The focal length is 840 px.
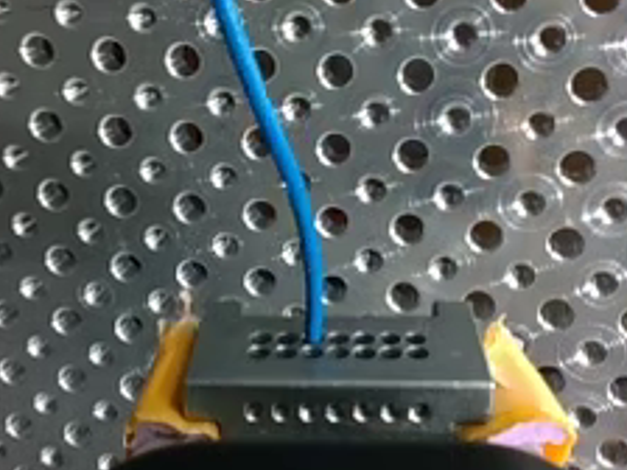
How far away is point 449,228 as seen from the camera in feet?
0.716

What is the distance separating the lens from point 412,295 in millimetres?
230

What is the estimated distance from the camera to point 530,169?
0.208 metres

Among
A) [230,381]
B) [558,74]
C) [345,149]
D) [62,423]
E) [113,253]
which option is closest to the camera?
[230,381]

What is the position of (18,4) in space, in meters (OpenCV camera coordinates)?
(-0.076, -0.060, 0.220)

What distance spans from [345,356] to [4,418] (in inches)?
7.51

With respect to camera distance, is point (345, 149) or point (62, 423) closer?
point (345, 149)

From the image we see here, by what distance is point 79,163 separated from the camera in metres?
0.235

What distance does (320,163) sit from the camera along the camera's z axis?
219 millimetres

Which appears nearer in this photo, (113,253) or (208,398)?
(208,398)

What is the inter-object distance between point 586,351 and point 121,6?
0.494ft

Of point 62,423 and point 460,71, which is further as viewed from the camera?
point 62,423

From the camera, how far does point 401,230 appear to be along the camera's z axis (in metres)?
0.224

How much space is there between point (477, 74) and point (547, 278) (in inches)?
2.22

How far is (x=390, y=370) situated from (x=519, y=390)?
20 mm

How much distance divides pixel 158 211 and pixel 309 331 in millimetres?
122

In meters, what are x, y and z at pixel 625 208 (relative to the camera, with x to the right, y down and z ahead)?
(0.077, -0.007, 0.207)

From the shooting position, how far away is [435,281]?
225mm

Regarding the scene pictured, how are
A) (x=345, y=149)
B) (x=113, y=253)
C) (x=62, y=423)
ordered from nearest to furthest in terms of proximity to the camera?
(x=345, y=149), (x=113, y=253), (x=62, y=423)

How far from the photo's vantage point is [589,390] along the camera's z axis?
0.744 feet

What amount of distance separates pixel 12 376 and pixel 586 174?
0.599 feet

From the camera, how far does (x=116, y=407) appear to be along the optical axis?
26.2 centimetres

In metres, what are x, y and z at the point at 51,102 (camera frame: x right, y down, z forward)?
(-0.070, -0.036, 0.228)
